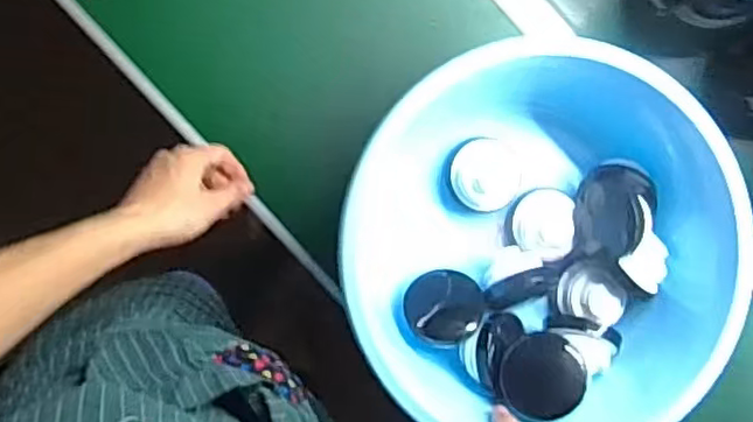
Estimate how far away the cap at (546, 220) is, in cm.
73.3
